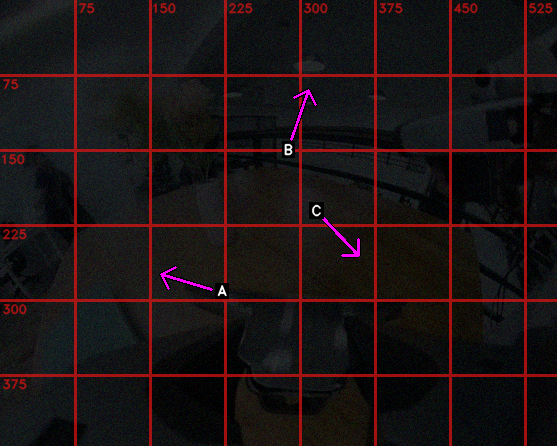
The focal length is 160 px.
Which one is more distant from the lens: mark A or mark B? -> mark B
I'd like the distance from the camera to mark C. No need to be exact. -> 28 cm
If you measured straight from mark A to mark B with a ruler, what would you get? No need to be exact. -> 604 cm
